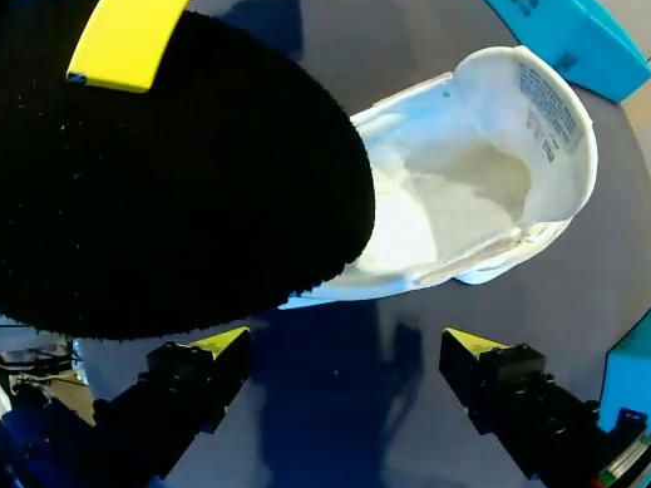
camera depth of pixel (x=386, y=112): 4.4in.
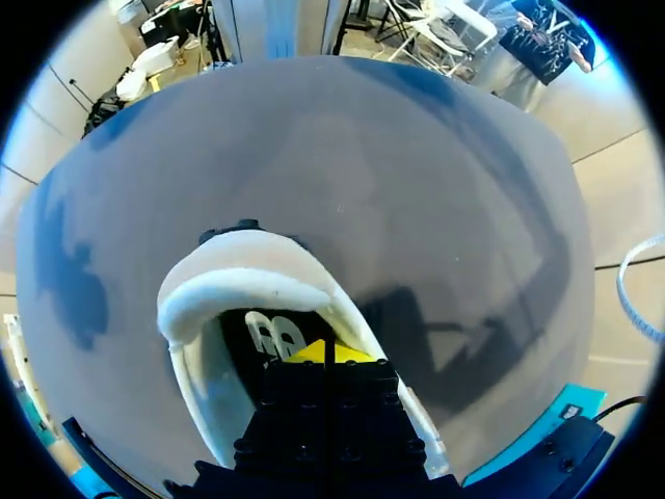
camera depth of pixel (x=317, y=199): 6.8in.
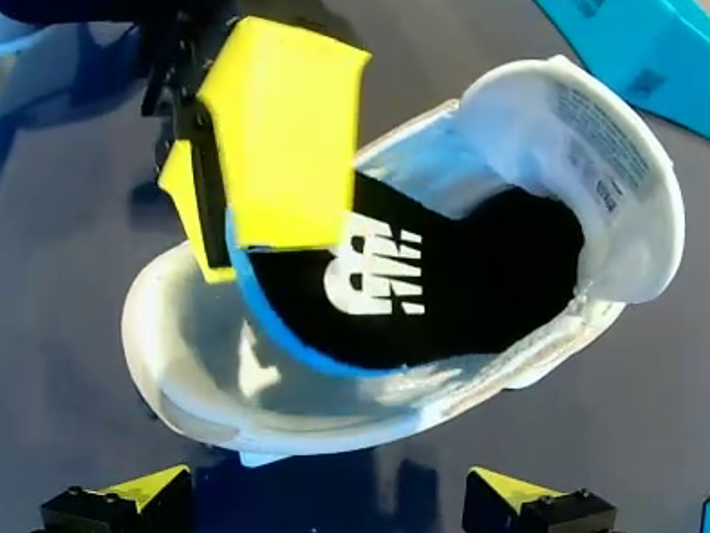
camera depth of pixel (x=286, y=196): 2.5in.
